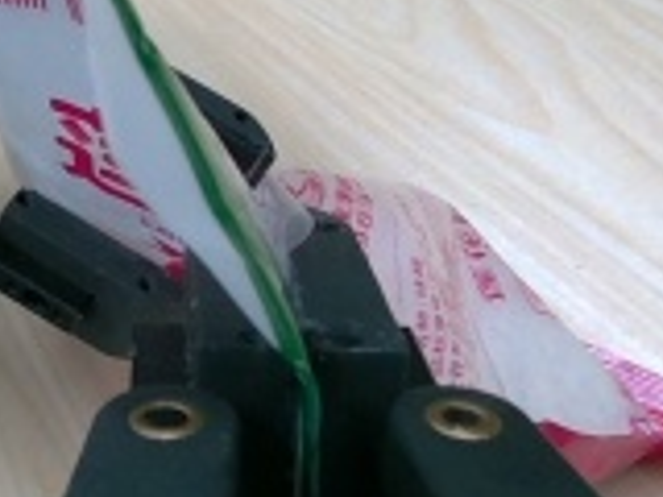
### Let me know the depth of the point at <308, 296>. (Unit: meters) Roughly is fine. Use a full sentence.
Looking through the camera, the point at <308, 296> is about 0.09m away.

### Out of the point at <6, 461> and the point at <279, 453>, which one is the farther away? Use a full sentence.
Measured from the camera, the farther of the point at <6, 461> and the point at <279, 453> is the point at <6, 461>.

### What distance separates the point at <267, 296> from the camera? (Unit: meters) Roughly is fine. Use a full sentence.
By my estimate, the point at <267, 296> is 0.09m from the camera.

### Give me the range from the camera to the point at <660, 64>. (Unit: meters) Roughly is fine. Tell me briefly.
The camera is separated from the point at <660, 64> by 0.28m.

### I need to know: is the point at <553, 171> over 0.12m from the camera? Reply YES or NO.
YES

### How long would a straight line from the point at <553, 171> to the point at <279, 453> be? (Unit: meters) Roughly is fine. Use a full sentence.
The straight-line distance between the point at <553, 171> and the point at <279, 453> is 0.19m.

